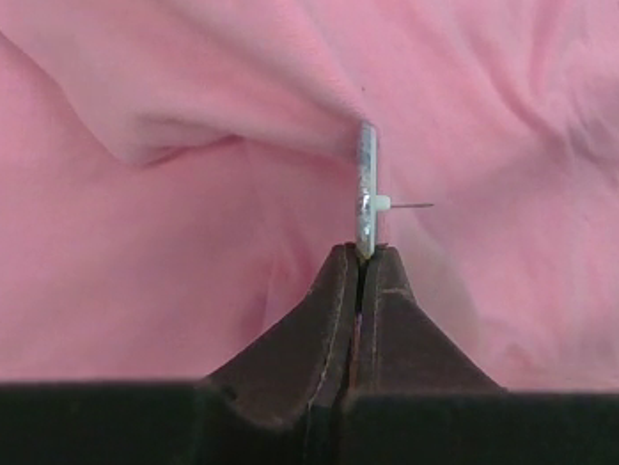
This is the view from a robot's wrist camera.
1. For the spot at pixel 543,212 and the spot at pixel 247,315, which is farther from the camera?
The spot at pixel 543,212 is the more distant one.
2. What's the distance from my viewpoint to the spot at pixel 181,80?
Maybe 20.4cm.
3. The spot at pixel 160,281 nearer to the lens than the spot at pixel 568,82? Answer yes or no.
Yes.
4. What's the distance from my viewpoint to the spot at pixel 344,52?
About 27.6cm from the camera.
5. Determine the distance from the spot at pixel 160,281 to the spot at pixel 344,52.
Approximately 11.3cm.
